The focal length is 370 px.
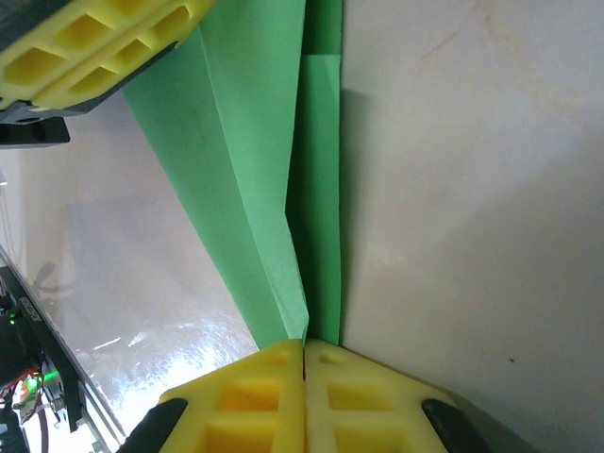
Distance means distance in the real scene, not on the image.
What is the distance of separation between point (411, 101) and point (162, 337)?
140 millimetres

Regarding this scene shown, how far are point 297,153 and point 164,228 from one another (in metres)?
0.07

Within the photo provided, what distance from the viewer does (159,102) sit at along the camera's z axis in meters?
0.12

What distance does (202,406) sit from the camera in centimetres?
6.2

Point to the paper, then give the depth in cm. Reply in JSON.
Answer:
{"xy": [255, 189], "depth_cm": 8.9}

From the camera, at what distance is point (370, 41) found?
0.215 ft

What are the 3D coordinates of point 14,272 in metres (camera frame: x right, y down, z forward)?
(-0.301, 0.048, 0.387)

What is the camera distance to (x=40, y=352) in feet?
1.08

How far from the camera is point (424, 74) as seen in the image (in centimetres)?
6.0

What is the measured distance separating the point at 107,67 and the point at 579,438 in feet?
0.37

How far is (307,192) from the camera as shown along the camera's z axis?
3.14 inches

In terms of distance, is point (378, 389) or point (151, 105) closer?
point (378, 389)

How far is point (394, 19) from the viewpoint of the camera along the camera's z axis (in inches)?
2.43

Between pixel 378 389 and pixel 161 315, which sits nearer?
pixel 378 389

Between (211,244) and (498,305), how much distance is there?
0.261ft

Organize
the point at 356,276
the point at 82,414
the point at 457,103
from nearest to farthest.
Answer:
the point at 457,103 → the point at 356,276 → the point at 82,414

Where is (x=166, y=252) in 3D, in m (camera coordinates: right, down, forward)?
(-0.050, 0.010, 0.137)

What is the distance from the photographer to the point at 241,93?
86 millimetres
